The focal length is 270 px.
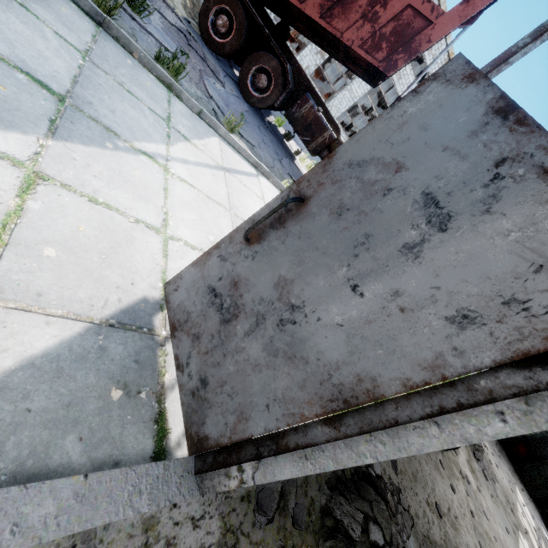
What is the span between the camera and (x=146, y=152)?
2.97 m

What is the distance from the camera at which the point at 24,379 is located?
4.31 ft

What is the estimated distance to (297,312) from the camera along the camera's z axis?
139cm

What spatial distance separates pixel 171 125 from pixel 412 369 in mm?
4047

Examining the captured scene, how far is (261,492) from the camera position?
1.88m

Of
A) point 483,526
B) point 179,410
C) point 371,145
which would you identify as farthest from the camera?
point 483,526

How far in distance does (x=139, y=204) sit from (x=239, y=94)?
21.7ft

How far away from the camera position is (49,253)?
1682mm

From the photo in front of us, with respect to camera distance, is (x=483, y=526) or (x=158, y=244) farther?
(x=483, y=526)

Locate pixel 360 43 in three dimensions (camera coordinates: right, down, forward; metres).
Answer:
(2.04, -5.48, 6.50)

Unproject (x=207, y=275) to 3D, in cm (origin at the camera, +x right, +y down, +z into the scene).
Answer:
(-45, 1, 184)

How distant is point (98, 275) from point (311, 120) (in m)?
7.29

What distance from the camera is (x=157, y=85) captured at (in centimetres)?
398

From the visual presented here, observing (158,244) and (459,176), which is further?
(158,244)

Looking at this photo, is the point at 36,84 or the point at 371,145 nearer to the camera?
the point at 371,145

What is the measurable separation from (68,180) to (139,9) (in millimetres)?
4418

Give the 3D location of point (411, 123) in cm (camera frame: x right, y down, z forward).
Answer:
(62, -68, 123)

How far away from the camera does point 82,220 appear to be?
1968 millimetres

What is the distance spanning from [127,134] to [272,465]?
126 inches

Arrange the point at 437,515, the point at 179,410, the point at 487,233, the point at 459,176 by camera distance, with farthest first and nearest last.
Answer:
1. the point at 437,515
2. the point at 179,410
3. the point at 459,176
4. the point at 487,233

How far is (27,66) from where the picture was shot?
2.26m

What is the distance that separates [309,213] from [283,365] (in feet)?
2.62

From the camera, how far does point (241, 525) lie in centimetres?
169
